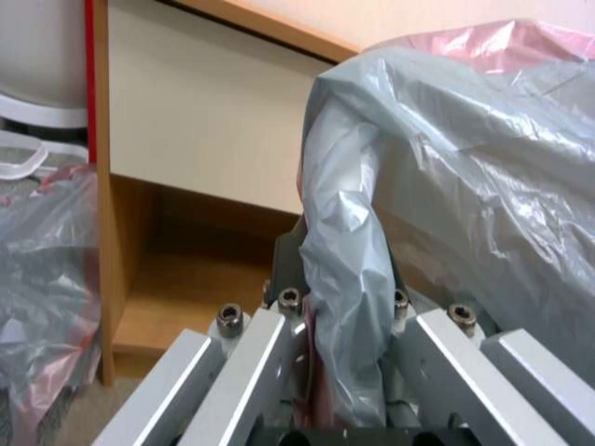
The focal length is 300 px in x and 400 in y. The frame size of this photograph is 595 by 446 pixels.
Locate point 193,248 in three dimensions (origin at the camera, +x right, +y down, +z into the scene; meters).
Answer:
(-0.215, 0.040, 0.622)

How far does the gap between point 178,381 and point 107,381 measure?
47.4 centimetres

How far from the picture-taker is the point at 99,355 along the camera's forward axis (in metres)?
0.422

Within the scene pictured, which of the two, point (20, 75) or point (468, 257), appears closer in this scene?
point (468, 257)

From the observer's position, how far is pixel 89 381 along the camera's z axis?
0.410 m

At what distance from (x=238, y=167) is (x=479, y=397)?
1.089ft

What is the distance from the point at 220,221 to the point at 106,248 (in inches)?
13.14

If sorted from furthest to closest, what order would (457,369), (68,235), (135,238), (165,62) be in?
(135,238), (68,235), (165,62), (457,369)

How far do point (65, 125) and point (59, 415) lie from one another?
0.653 meters

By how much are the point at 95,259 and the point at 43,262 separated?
0.056 meters

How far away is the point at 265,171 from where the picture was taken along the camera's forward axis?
372 mm

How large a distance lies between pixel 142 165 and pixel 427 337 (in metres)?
0.347

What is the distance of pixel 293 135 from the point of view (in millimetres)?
360

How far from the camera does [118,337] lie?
17.05 inches

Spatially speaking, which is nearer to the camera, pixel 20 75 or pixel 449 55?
pixel 449 55

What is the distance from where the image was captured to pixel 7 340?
0.299 metres

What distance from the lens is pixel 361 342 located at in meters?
0.089

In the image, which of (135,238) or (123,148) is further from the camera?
(135,238)

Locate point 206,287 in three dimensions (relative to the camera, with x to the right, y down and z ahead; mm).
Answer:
(-168, 89, 558)

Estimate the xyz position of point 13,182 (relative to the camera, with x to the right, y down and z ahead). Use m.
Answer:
(-0.645, -0.069, 0.676)

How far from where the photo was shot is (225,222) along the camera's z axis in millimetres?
703

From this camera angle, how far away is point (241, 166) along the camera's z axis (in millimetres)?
365

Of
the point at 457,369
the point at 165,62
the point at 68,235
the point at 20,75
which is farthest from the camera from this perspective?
the point at 20,75
